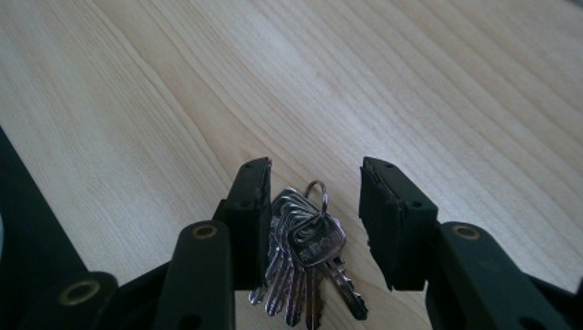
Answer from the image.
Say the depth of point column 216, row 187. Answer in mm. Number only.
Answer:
152
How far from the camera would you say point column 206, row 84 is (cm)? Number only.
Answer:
16.2
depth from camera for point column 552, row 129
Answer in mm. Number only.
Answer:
138
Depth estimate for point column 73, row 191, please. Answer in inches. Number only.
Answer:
6.3
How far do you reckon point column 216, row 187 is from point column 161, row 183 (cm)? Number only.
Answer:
3.0
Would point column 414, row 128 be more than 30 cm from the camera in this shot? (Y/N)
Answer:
N
